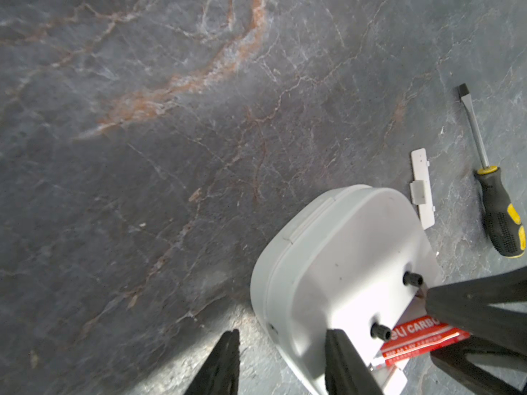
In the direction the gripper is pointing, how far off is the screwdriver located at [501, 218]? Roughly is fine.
13 centimeters

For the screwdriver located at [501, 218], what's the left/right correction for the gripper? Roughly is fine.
Right: 20 centimeters

